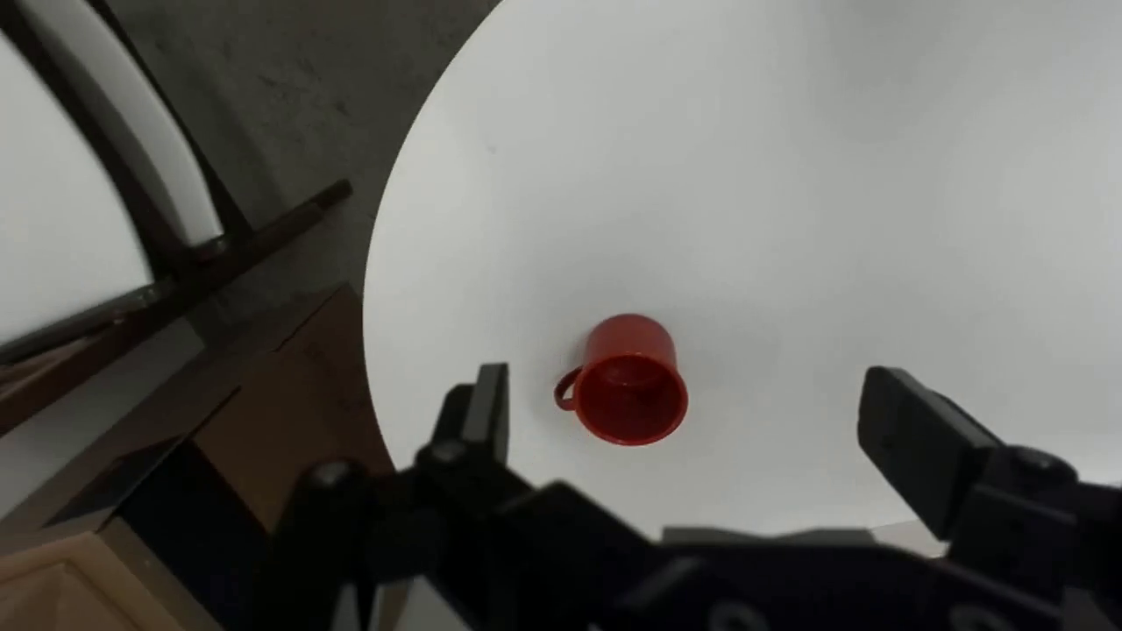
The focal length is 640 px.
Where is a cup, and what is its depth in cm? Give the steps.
Position in the image: (628, 342)
Endpoints: (598, 435), (666, 330)
Apparent size = √((666 - 598)² + (435 - 330)²) = 125 px
Actual size ≈ 10.7 cm
Distance = focal length · actual size / apparent size = 640 · 10.7 / 125 = 54.8 cm
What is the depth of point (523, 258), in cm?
56.6
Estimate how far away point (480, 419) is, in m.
0.127
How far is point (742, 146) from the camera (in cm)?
49.7
